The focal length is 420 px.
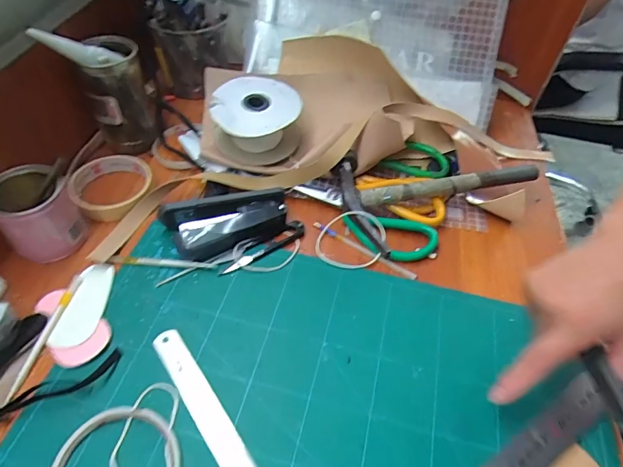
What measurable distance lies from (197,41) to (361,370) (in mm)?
453

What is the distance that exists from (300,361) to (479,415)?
15.1 centimetres

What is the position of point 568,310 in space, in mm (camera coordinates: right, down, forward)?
(193, 58, 315)

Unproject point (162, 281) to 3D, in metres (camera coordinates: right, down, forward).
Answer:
(-0.143, 0.046, 0.403)

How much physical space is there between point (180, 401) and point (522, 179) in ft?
1.384

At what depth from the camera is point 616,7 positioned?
90.7cm

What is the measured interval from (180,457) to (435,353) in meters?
0.223

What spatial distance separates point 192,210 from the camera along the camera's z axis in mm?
424

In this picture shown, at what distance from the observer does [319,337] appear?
378mm

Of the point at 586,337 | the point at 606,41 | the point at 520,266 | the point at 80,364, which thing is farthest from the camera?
the point at 606,41

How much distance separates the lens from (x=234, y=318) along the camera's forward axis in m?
0.386

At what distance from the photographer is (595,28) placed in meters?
0.935

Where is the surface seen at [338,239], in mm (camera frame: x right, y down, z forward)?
(29, 6, 450)

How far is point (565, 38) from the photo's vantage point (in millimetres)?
574

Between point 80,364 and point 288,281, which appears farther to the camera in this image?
point 288,281

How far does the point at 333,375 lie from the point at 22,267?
0.317m

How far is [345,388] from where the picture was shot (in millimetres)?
349

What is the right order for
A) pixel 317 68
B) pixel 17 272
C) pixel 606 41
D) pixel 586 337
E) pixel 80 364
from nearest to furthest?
pixel 586 337 → pixel 80 364 → pixel 17 272 → pixel 317 68 → pixel 606 41

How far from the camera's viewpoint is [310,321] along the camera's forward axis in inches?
15.28

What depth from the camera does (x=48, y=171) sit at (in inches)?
15.88

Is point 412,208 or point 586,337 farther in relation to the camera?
point 412,208

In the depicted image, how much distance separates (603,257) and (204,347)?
0.338m

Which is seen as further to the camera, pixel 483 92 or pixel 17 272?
pixel 483 92
